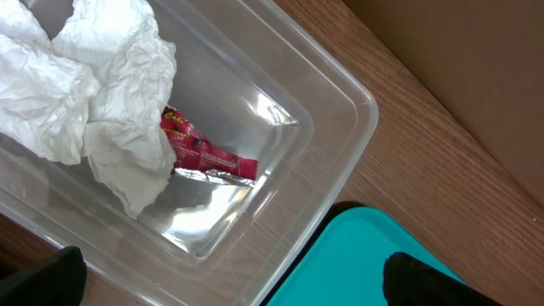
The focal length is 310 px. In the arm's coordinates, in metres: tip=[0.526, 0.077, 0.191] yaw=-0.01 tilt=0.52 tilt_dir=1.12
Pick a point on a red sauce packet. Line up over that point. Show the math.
Red sauce packet: at (202, 157)
Spot straight below the gripper: (184, 192)
Error right in the picture ≈ 0.012 m
Error up in the picture ≈ 0.032 m
Picture right, in the arm's axes = (cos(yaw), sin(yaw)) = (cos(-0.01), sin(-0.01)) = (1.000, -0.010)
Picture up, in the arm's axes = (-sin(yaw), cos(yaw)) = (0.010, 1.000)
Move = error right × picture right + error up × picture up = 0.012 × (1.000, -0.010) + 0.032 × (0.010, 1.000) = (0.012, 0.032) m
New position = tip + move = (0.526, 0.077) + (0.012, 0.032) = (0.538, 0.109) m
Length of the move = √(0.012² + 0.032²) = 0.034 m
Already lined up (within 0.02 m)? 0.034 ≥ 0.02, so no
